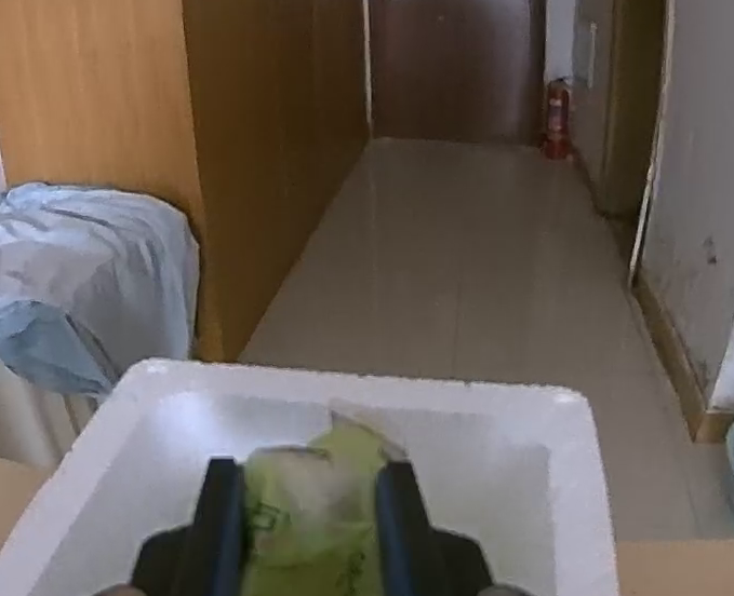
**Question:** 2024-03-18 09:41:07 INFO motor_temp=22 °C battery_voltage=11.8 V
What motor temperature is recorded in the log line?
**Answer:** The recorded motor temperature is 22 °C.

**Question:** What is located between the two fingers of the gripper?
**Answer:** A green and whitish package is between the two gripper fingers.

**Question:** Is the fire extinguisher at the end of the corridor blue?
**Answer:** No, it is red.

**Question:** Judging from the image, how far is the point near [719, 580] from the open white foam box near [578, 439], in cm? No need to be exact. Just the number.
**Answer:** 21

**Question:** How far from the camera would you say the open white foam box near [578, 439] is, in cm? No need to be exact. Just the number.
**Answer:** 21

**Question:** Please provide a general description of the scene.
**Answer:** A gripper with two dark fingers is positioned around a green and whitish package at an open white foam container. Beyond it, a corridor with a glossy light floor leads to a dark brown door, with a red cylinder standing near it. A wood-toned partition and an object draped in pale blue fabric are on the left, and a scuffed wall is on the right.

